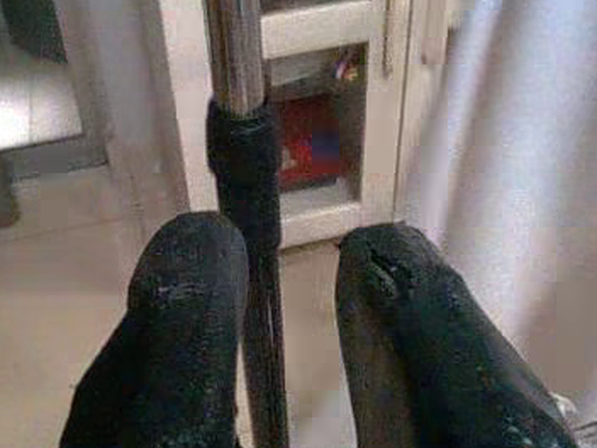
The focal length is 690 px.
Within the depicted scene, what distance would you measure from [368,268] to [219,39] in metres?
0.18

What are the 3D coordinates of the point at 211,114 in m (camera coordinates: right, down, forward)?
(-0.034, -0.043, 0.267)

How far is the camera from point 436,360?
69mm

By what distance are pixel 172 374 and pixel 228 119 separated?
0.20 m

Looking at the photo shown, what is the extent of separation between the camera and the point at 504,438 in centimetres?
6.3

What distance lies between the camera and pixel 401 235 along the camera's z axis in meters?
0.09

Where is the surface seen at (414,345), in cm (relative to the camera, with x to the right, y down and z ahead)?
(1.2, 1.2, 7.2)

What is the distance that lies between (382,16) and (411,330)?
37.01 inches

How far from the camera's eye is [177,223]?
9.5cm

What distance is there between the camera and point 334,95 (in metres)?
1.15

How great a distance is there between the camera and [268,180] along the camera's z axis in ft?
0.91

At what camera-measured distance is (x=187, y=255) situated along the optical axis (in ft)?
0.27

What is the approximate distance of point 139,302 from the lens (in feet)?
0.25

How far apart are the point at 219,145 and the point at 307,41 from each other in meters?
0.72

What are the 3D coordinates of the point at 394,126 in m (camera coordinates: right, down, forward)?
(0.149, -0.154, 1.098)

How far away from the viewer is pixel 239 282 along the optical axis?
8.6 cm
